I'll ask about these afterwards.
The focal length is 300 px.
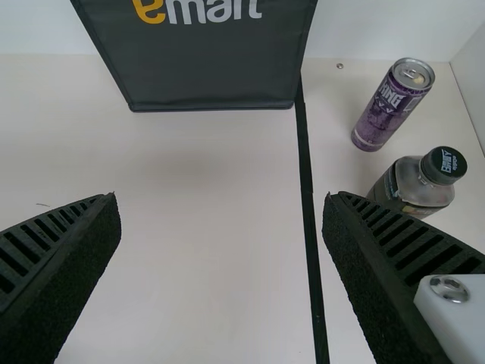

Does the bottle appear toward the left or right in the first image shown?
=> right
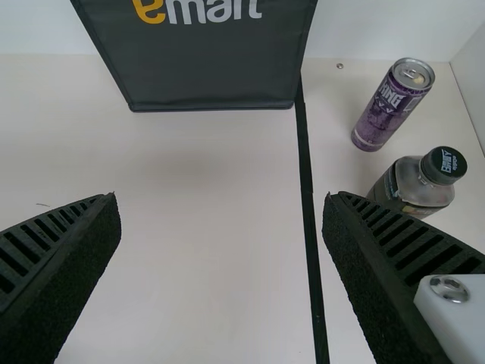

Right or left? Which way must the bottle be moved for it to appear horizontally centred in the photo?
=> left
